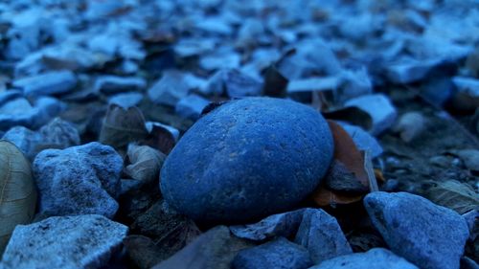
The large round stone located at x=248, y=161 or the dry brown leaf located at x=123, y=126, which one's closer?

large round stone

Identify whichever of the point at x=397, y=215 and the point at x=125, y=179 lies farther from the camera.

point at x=125, y=179

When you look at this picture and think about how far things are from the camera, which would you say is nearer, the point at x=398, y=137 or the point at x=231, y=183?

point at x=231, y=183

